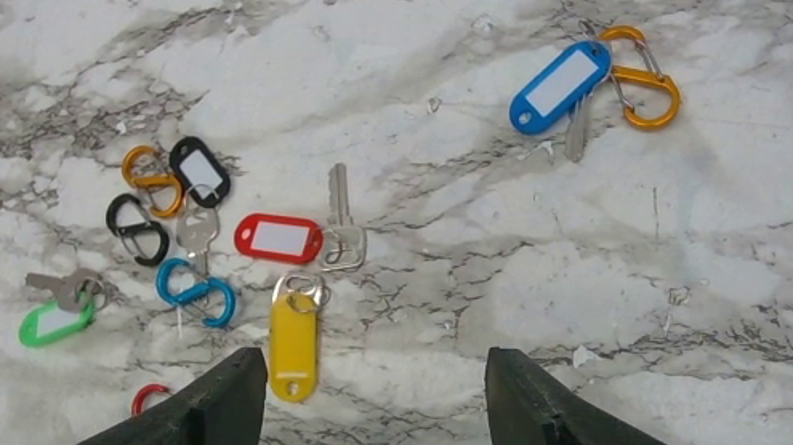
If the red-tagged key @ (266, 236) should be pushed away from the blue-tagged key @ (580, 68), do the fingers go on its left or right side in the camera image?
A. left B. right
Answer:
B
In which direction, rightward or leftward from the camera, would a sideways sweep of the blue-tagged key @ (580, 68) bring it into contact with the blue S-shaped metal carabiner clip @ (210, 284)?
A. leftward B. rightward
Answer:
A
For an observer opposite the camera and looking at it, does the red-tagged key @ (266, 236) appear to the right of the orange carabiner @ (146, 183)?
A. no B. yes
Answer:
A
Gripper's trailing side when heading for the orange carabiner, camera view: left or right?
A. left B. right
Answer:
B
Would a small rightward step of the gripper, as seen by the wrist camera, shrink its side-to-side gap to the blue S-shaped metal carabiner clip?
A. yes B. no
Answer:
B
